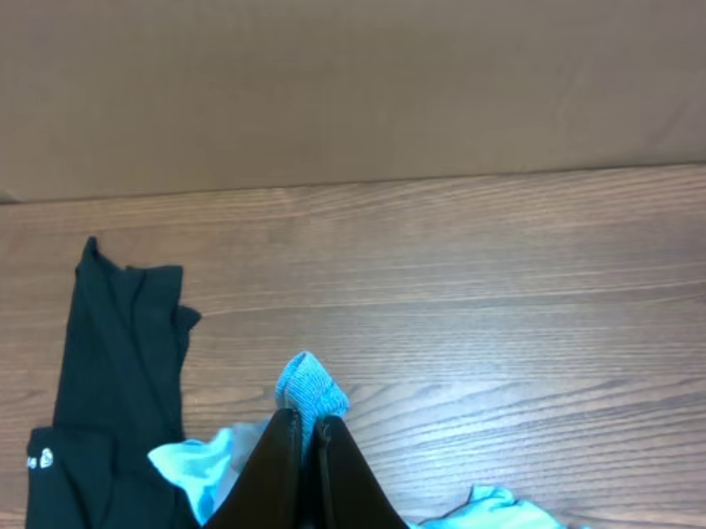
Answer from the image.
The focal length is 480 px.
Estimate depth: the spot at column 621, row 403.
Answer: roughly 50.2cm
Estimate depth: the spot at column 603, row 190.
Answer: roughly 60.5cm
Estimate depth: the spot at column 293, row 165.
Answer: roughly 57.2cm
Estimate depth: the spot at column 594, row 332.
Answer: roughly 53.2cm
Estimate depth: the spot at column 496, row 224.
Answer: roughly 58.9cm
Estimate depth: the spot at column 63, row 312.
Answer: roughly 54.9cm
